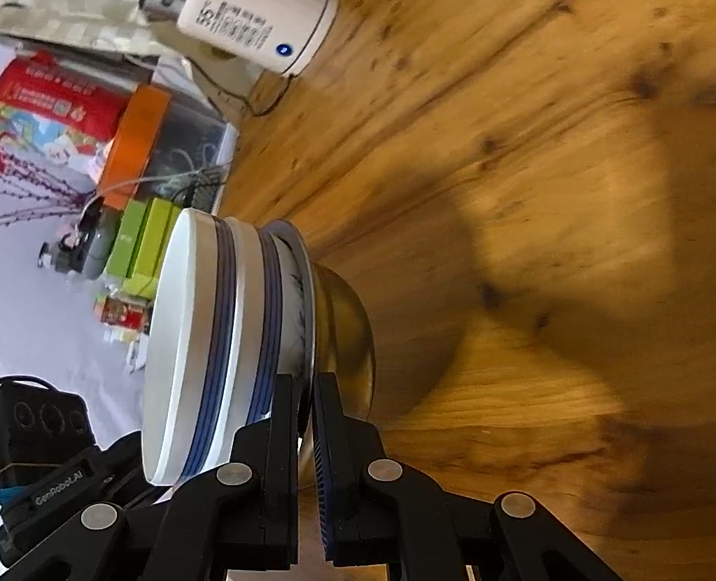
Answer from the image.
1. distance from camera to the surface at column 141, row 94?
73.2cm
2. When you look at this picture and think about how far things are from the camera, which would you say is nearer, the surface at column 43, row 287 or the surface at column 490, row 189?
The surface at column 490, row 189
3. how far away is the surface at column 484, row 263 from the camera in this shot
19.4cm
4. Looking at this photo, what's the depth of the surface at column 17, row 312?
102.4cm
